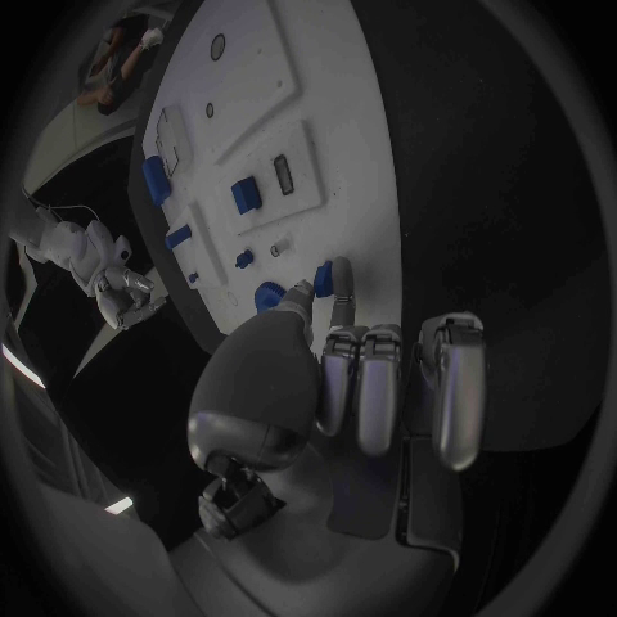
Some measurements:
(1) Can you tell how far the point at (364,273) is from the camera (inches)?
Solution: 5.3 in
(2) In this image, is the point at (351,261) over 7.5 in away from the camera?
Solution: no
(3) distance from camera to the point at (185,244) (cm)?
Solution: 23.2 cm
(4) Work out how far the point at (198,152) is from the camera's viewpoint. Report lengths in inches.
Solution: 5.7 in
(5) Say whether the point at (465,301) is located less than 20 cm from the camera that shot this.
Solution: yes
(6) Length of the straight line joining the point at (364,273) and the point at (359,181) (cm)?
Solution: 5.6 cm
